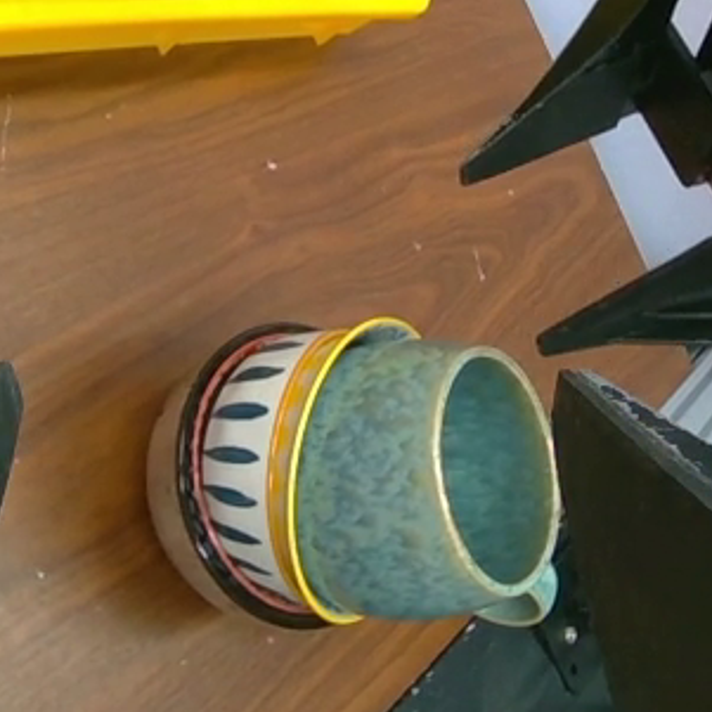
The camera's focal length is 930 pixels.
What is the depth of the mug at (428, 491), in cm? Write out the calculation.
Real size ≈ 9.9 cm
Opposite edges: (424, 618), (433, 341)
Apparent size = √((433 - 424)² + (618 - 341)²) = 277 px
Depth = focal length × real size / apparent size = 930 × 9.9 / 277 = 33.2 cm
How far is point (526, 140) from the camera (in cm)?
35.3
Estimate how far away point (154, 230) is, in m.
0.46
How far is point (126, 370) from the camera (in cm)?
42.9
